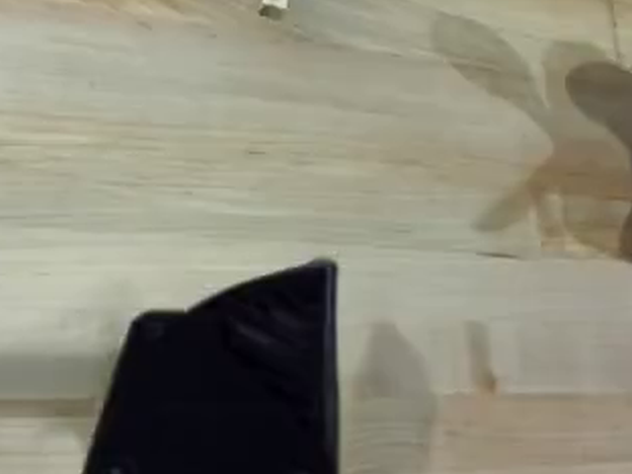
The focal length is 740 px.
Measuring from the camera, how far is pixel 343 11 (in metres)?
0.503

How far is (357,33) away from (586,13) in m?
0.201

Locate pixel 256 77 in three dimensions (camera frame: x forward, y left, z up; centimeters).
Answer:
(47.1, 3.8, 10.1)

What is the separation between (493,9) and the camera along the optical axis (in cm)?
54.5

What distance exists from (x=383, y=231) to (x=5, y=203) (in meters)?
0.222

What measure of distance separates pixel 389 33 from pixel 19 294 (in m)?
0.293

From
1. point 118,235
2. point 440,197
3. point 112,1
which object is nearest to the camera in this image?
point 118,235

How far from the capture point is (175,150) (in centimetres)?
44.2

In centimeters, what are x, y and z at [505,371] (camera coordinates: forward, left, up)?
(47.4, -12.3, -8.7)

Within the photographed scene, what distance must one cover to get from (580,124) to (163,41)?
0.305 meters

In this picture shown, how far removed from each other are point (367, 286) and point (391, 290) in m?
0.016

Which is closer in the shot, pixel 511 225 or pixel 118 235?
pixel 118 235

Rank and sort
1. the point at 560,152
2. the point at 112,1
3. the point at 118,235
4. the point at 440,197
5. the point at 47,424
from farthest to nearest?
1. the point at 560,152
2. the point at 440,197
3. the point at 112,1
4. the point at 118,235
5. the point at 47,424

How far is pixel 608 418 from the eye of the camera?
488 millimetres

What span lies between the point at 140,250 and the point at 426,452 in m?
0.208

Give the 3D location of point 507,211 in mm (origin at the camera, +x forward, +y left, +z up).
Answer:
(504, -132, 17)

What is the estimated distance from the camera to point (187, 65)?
45.9 cm

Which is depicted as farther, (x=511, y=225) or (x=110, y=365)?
(x=511, y=225)

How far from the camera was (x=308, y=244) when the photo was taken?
0.454 meters

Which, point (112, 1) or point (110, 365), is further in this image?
point (112, 1)

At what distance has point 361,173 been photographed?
477mm

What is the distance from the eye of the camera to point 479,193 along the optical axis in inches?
19.71

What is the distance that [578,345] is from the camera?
495 mm
